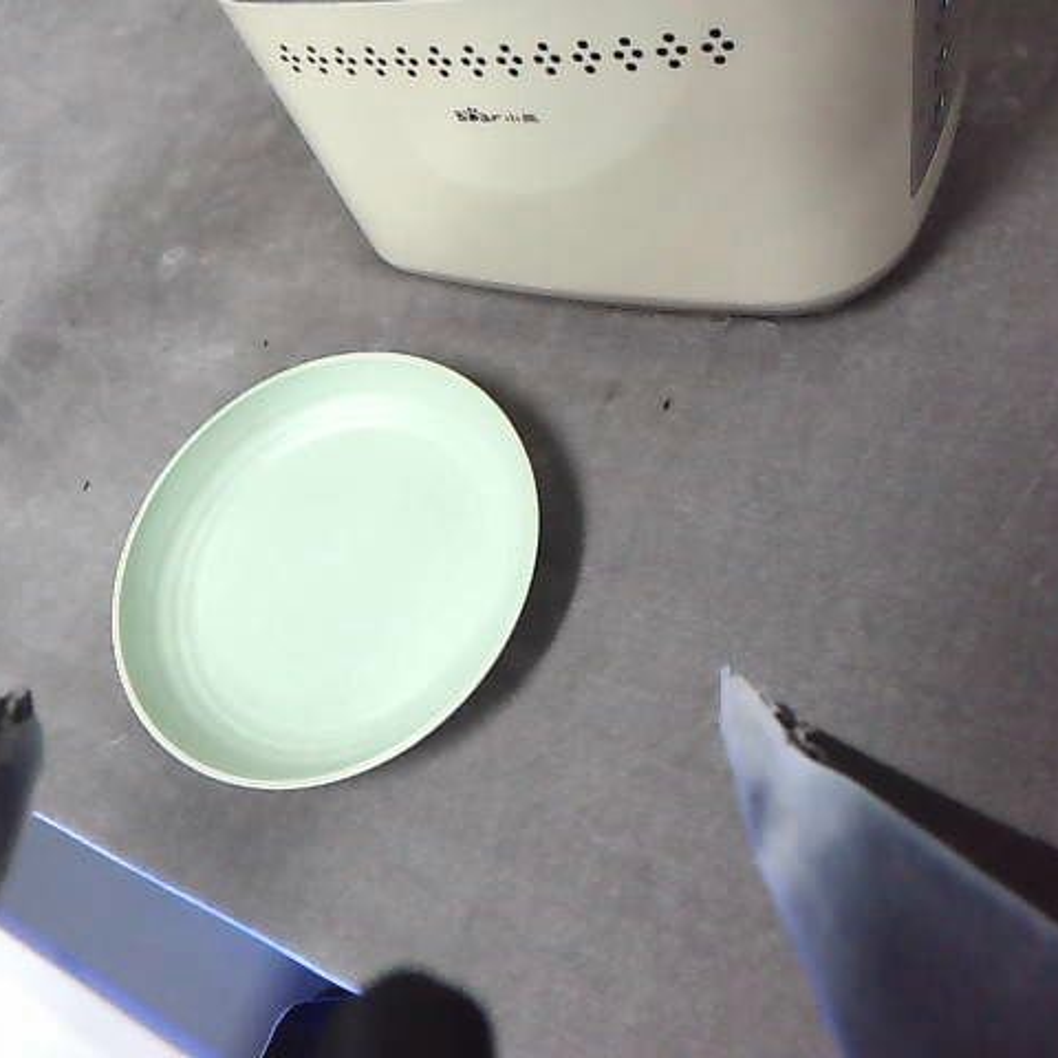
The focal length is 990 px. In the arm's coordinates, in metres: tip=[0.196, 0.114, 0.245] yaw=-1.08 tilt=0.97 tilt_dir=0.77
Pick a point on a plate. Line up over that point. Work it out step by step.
Plate: at (327, 569)
Where the gripper would land: (652, 963)
Gap right in the picture ≈ -0.117 m
Gap up in the picture ≈ 0.159 m
Picture right, in the arm's axes = (cos(yaw), sin(yaw)) = (cos(-1.08), sin(-1.08)) = (0.471, -0.882)
Picture up, in the arm's axes = (-sin(yaw), cos(yaw)) = (0.882, 0.471)
Move = gap right × picture right + gap up × picture up = -0.117 × (0.471, -0.882) + 0.159 × (0.882, 0.471) = (0.085, 0.178) m
Target = tip + move = (0.196, 0.114) + (0.085, 0.178) = (0.281, 0.292) m
Length of the move = √(0.085² + 0.178²) = 0.197 m
Lined up before the move (within 0.02 m)? 0.197 ≥ 0.02, so no
